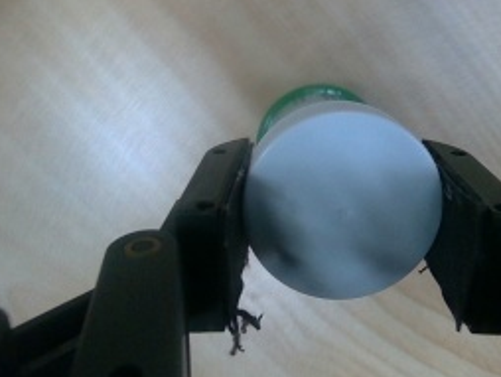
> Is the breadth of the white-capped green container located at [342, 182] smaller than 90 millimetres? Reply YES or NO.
YES
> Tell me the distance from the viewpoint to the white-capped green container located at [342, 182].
0.082 metres.
